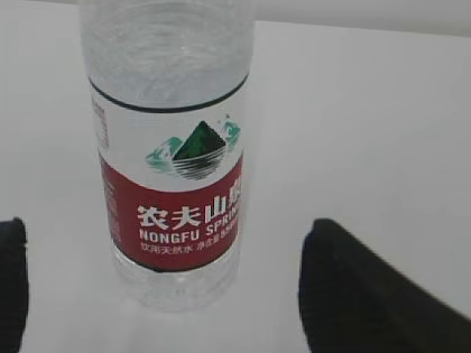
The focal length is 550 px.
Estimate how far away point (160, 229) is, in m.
0.226
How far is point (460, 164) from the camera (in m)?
0.339
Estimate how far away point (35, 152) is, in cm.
36.0
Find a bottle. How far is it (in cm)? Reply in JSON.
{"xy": [166, 6], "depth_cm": 17.8}
